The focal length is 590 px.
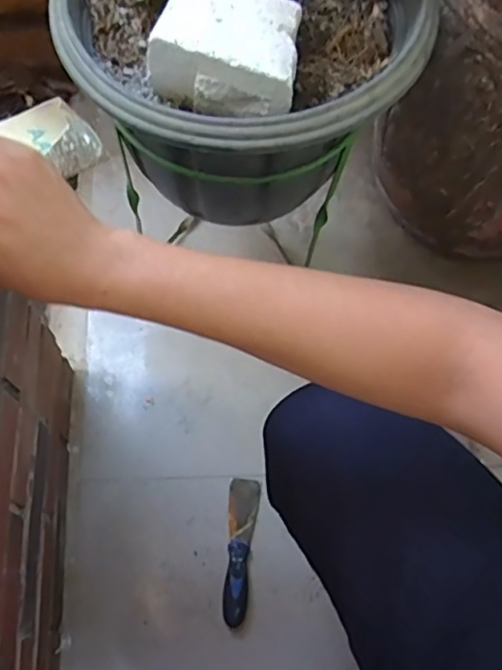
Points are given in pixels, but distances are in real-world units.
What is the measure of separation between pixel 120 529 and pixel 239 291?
1.874 ft

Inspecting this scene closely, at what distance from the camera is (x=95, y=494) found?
0.839m

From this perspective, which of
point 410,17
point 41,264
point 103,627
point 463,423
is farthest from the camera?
point 103,627

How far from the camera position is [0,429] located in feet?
1.936

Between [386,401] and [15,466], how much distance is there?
0.425 meters

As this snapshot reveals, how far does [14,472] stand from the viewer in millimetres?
622

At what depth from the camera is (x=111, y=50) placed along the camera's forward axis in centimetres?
58.7

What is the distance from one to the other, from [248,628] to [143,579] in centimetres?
16.0

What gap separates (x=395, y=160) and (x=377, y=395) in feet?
2.034

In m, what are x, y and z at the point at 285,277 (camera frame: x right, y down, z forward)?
(0.023, -0.038, 0.396)

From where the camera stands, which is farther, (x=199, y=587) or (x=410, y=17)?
(x=199, y=587)

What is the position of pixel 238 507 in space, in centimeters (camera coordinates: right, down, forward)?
(-1.9, 25.5, 85.7)

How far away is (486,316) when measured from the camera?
391 millimetres

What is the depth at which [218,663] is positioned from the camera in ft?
2.599

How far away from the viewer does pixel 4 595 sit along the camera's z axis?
1.900ft

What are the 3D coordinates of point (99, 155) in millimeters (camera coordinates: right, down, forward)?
(-113, -134, 433)

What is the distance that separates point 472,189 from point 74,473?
0.692 meters

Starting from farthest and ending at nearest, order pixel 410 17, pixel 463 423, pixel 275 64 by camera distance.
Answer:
pixel 410 17 > pixel 275 64 > pixel 463 423

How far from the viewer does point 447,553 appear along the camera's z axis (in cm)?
52.6

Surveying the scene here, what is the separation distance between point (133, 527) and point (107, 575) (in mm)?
72

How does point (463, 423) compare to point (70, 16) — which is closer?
point (463, 423)

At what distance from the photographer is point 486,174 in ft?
2.593

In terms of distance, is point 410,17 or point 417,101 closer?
point 410,17
